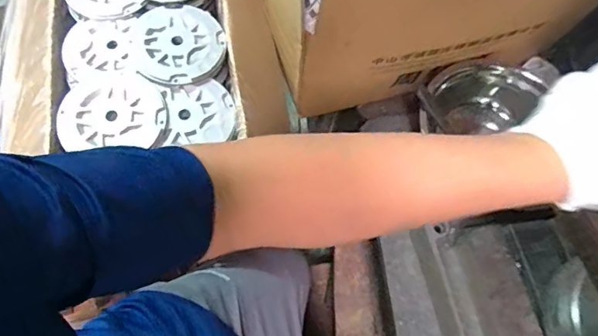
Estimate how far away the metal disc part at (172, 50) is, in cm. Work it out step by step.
Endpoints: (128, 48), (228, 48)
Physical size: about 14.6 cm
Size in pixels = 228 - 128 = 100 px
Focal length: about 480 px
Depth = focal length * physical size / size in pixels = 480 * 14.6 / 100 = 70.1 cm
